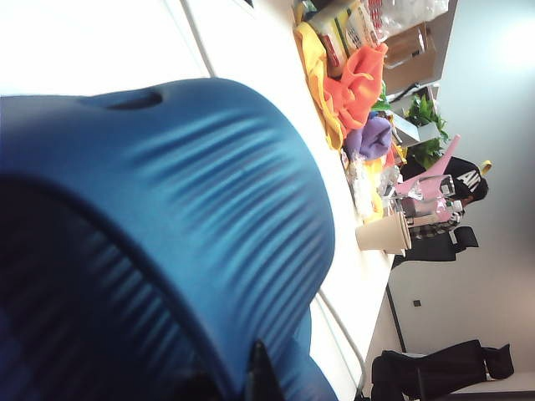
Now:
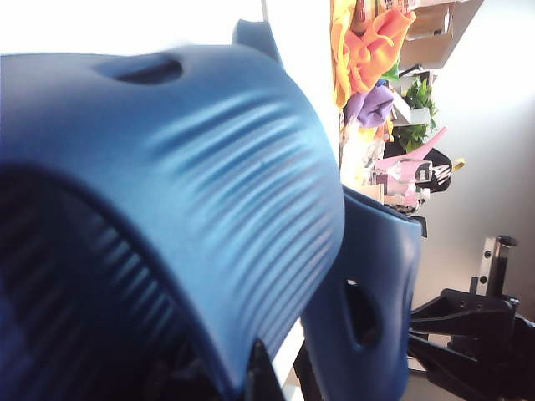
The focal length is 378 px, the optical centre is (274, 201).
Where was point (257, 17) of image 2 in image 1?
hidden
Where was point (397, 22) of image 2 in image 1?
[370, 57]
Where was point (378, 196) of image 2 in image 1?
[399, 225]
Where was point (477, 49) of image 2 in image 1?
[473, 51]
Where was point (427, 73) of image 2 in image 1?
[425, 89]
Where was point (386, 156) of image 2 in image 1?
[407, 178]
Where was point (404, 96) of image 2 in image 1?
[407, 117]
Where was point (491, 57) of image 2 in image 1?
[489, 54]
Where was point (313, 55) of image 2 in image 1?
[293, 112]
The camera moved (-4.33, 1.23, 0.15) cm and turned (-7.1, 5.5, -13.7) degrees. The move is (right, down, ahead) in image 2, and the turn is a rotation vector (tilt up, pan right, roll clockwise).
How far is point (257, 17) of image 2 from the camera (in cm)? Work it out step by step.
In image 1: hidden, so can't triangulate
Depth by eye ≈ 33.7 cm
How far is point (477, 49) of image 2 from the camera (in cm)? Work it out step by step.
In image 1: (473, 51)
Lens distortion: small
Without the rotation = (473, 51) rotated by (7.1, -5.5, 13.7) degrees = (472, 52)
Disparity in x = 472 - 477 = -5 px, too small to triangulate
Depth by eye ≈ 334.2 cm
